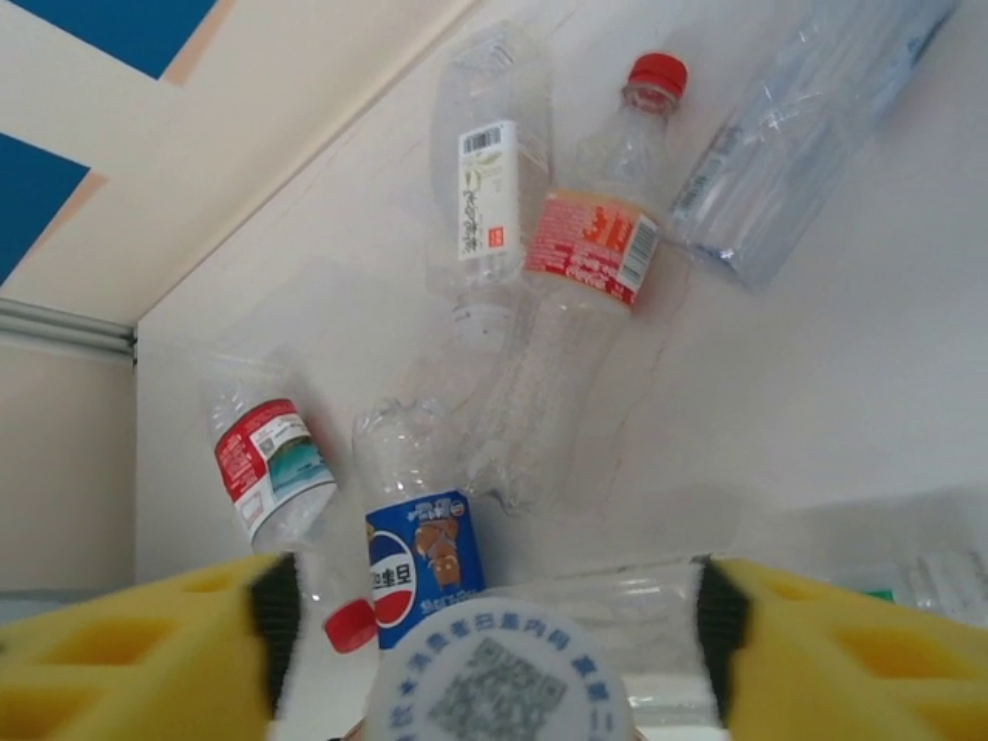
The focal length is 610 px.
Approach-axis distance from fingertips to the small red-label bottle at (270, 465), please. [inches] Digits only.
11.4
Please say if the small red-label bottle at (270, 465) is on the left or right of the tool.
left
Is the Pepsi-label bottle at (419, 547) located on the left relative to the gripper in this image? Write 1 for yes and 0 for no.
1
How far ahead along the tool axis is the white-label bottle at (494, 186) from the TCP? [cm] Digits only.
28.4
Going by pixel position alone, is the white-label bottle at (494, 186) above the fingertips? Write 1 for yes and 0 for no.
1
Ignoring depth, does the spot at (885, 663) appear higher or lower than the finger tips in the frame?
lower
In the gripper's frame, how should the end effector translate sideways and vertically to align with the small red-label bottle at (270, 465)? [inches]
left by 6.4; down by 7.3
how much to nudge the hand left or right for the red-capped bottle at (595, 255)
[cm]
right by 4.6
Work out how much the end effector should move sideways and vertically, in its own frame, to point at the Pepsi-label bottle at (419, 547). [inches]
left by 1.7; down by 6.4
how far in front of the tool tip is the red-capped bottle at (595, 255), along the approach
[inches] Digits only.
8.3
